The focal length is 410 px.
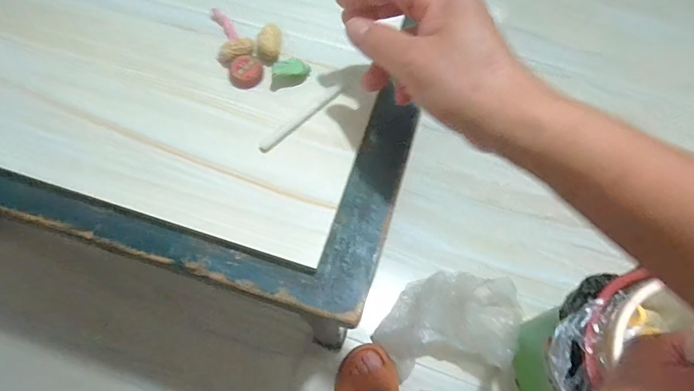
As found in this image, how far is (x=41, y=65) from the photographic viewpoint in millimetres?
320

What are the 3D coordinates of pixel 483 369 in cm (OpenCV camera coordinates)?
(25.4, 32.3, 77.1)

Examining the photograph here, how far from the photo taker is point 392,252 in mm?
865

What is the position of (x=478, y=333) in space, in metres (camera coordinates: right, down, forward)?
(0.219, 0.230, 0.692)

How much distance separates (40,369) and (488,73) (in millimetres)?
902

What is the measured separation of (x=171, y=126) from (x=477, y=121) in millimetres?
219

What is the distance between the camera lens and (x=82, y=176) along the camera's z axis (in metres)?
0.284

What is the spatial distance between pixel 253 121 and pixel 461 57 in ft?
0.529

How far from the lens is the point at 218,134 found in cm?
30.3

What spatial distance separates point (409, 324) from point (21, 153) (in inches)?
23.86

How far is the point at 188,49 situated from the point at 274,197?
150mm

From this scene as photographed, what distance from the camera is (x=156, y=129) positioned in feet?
0.998

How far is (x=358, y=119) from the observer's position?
0.306 meters

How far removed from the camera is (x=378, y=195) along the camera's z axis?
0.297m

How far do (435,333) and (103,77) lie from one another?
585 millimetres

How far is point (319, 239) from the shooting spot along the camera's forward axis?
10.64 inches

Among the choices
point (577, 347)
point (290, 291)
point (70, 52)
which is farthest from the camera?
point (577, 347)

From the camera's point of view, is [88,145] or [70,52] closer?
[88,145]

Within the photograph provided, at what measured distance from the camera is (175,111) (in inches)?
12.27

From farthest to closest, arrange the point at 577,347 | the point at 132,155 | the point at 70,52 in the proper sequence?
the point at 577,347
the point at 70,52
the point at 132,155

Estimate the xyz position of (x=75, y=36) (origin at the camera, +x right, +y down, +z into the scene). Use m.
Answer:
(-0.221, -0.129, 0.336)

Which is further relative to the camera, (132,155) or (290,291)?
(132,155)

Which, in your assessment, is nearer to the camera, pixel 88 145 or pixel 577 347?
pixel 88 145
